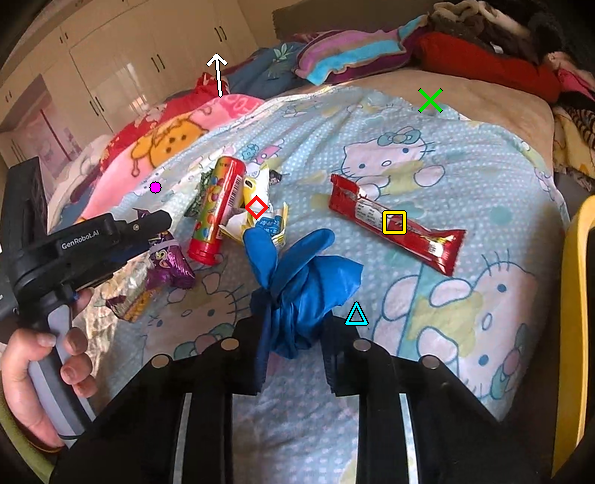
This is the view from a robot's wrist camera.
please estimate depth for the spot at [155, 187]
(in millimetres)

397mm

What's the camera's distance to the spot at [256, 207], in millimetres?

179mm

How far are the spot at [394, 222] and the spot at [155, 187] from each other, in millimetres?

451mm

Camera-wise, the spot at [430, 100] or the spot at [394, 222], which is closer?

the spot at [394, 222]

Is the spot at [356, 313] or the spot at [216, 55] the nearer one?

the spot at [356, 313]

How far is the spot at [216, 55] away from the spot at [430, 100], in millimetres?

2730mm

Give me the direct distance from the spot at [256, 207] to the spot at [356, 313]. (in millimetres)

110mm

